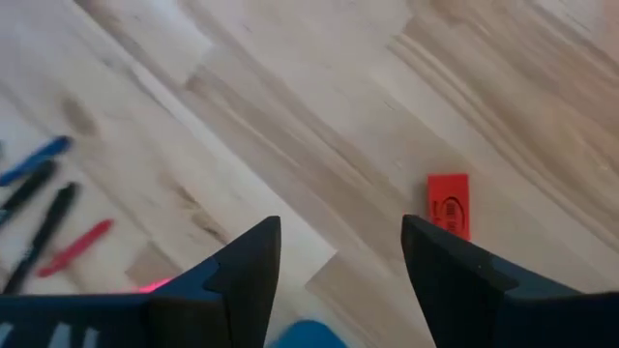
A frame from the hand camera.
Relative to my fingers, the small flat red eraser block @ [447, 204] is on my right.
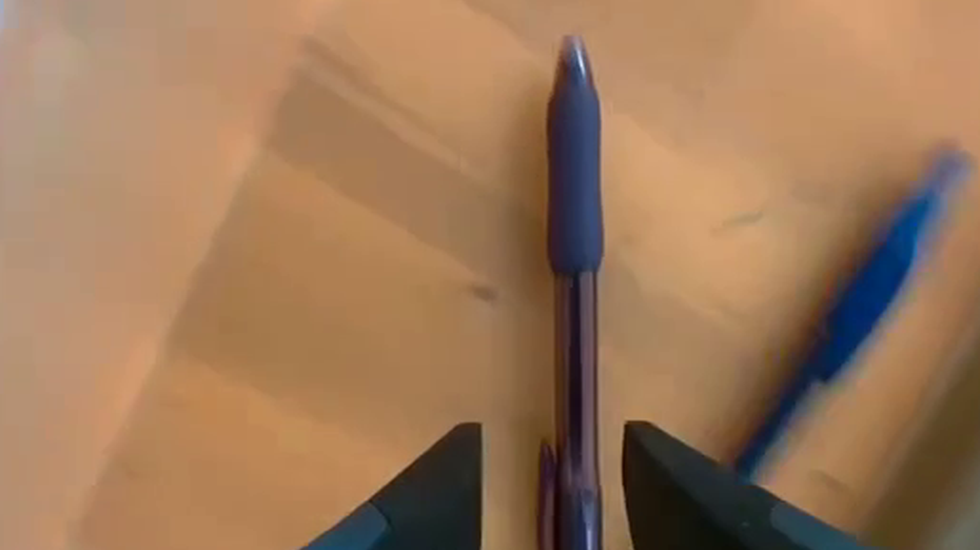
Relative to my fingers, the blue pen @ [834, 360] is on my right.
